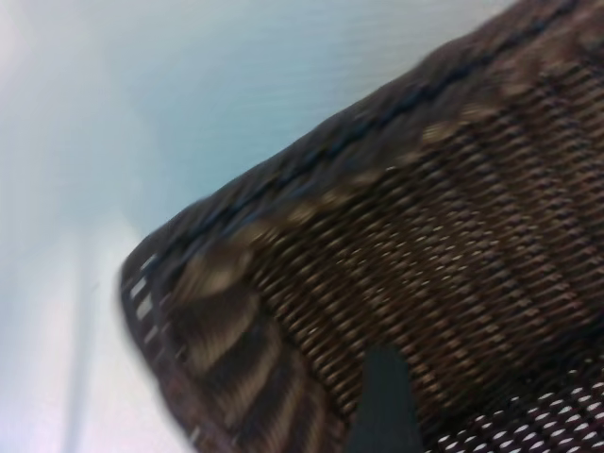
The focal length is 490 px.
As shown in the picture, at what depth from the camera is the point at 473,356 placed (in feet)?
0.92

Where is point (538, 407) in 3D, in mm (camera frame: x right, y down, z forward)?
(131, 110, 280)

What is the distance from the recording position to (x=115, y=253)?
28.3 centimetres

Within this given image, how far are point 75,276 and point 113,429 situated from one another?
98mm

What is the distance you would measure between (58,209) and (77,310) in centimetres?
6.0

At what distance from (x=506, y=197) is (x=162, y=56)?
202 millimetres

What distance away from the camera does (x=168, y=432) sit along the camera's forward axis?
299mm

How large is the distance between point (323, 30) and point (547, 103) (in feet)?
0.41

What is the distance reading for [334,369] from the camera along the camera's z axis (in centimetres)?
28.2

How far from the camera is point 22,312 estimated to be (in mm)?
289

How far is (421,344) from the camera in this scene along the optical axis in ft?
0.92

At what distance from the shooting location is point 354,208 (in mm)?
270

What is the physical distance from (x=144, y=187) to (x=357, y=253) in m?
0.13

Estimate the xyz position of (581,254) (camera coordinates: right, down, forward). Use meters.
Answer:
(0.151, 0.022, 0.271)

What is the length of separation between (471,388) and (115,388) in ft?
0.69

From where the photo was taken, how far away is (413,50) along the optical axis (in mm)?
262

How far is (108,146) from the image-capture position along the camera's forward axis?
274mm

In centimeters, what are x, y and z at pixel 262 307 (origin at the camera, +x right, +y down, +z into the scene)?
(-2.6, 5.3, 27.7)
